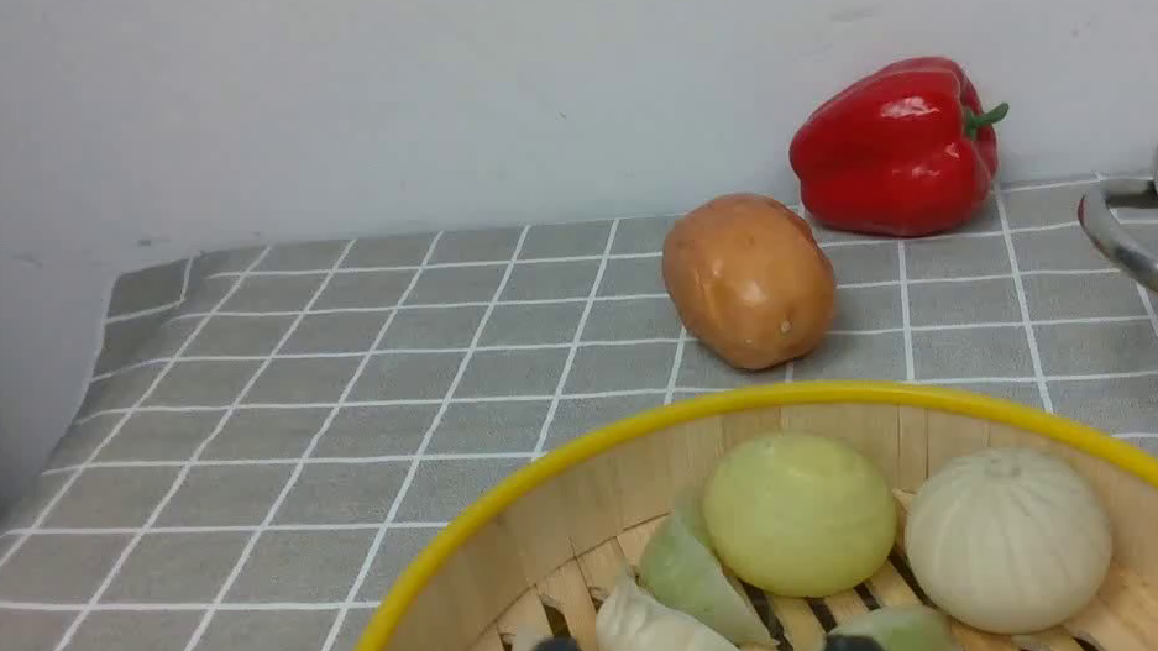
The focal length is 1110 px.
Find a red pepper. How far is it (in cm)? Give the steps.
Pixel: (890, 142)
Edge pixels: (800, 184), (991, 125)
Apparent size = √((991 - 800)² + (184 - 125)²) = 200 px
Physical size ≈ 8.6 cm
Distance = focal length × physical size / apparent size = 1110 × 8.6 / 200 = 47.7 cm
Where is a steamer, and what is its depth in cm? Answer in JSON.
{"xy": [625, 476], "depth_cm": 34.7}
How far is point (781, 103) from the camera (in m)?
0.531
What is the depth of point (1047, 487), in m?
0.295
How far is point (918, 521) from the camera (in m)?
0.303
